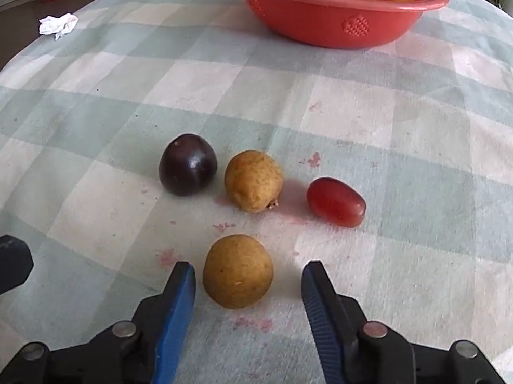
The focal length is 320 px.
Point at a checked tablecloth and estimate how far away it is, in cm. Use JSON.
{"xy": [454, 120], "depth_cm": 17.3}
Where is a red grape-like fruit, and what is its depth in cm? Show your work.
Position in the image: (335, 201)
Edges: (307, 190), (365, 214)
Size in pixels = sqrt((365 - 307)^2 + (214 - 190)^2) = 63 px
Real size ≈ 2.8 cm
Distance = focal length * real size / size in pixels = 320 * 2.8 / 63 = 14.2 cm
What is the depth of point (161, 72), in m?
0.224
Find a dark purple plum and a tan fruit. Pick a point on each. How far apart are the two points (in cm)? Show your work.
Dark purple plum: at (187, 164), depth ≈ 14.3 cm
Tan fruit: at (253, 180), depth ≈ 13.4 cm
Offset in the image plane ≈ 3.1 cm
Depth offset = 14.3 - 13.4 = 0.9 cm
Distance = sqrt(offset in the image plane^2 + depth offset^2) = sqrt(3.1^2 + 0.9^2) = 3.2 cm
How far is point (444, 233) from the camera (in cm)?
13.3
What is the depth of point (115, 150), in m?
0.182
